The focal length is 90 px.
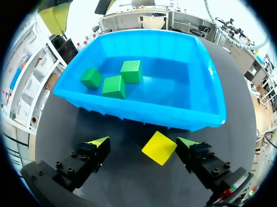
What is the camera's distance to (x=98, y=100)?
7.5cm

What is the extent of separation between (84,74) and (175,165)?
0.224 m

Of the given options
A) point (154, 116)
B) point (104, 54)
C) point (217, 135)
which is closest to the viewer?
point (154, 116)

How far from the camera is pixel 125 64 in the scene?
14.3 centimetres

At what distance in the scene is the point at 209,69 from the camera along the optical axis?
0.262 feet

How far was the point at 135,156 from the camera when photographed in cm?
11.5

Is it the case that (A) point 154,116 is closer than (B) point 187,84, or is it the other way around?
(A) point 154,116

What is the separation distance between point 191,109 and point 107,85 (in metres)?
0.136

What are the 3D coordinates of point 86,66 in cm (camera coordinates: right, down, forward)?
(-11.5, -8.0, 14.9)

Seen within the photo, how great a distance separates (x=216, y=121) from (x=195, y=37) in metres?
0.162

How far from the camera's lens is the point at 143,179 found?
9.9 cm

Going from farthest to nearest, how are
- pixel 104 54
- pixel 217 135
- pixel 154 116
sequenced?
pixel 104 54
pixel 217 135
pixel 154 116

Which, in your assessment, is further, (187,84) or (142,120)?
(187,84)

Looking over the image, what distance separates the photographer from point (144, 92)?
5.95 inches

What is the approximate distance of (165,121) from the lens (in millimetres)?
94

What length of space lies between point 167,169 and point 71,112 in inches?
8.28

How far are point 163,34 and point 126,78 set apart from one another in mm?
114

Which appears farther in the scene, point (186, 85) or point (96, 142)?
point (186, 85)

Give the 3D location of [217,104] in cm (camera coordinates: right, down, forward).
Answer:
(6.9, -0.1, 6.3)

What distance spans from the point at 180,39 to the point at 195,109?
13.4 cm

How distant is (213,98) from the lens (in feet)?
0.234

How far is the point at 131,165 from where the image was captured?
10.9cm

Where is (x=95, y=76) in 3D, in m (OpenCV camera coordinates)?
(-0.091, -0.057, 0.153)
